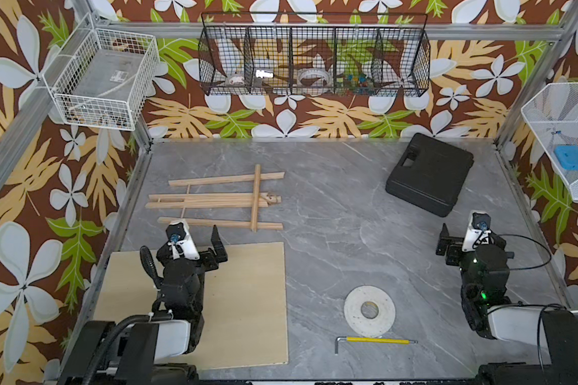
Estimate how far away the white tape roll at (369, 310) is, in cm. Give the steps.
Edge pixels: (351, 329), (387, 292)
Real span ≈ 12.3 cm
Apparent span = √((387 - 351)² + (329 - 292)²) = 52 px
Focal length ≈ 370 px
Distance from the camera = focal length · real span / apparent span = 370 · 12.3 / 52 = 87.5 cm
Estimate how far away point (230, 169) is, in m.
1.155
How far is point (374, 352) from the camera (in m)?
0.826
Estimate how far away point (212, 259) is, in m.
0.805
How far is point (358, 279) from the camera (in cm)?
93.3
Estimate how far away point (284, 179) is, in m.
1.127
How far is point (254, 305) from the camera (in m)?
0.926
